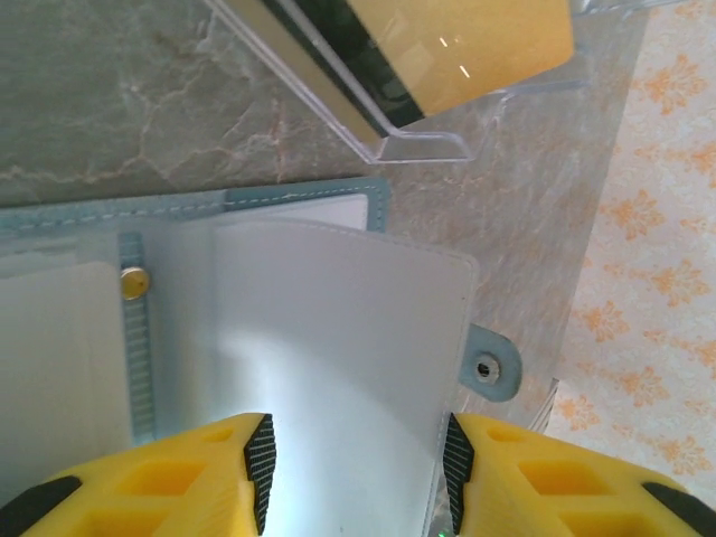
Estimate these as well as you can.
Q: Estimate the distance that separates the point at [577, 474] and the point at [237, 276]. Answer in mm. Digits only.
A: 74
Q: which of the point at [578, 147] and the small round brass stud at pixel [134, 283] does the camera see from farther away
A: point at [578, 147]
Q: Estimate the camera's range to the point at [93, 365]. Answer in mm. Digits only.
A: 79
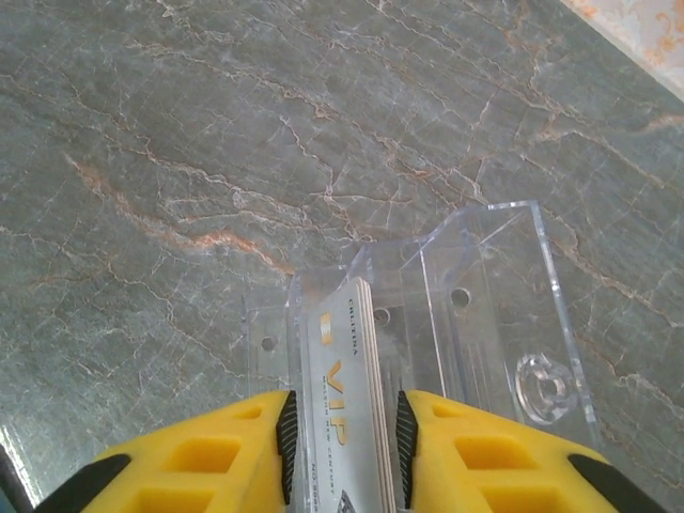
Q: Estimate the distance that separates the point at [255, 198] and the point at [557, 430]. Answer in mm. Digits only.
A: 185
Q: which of the point at [525, 42] and the point at [122, 168] does the camera see from farther away
A: point at [525, 42]
Q: Estimate the camera's range to the point at [570, 211]. Answer in mm. Digits only.
A: 226
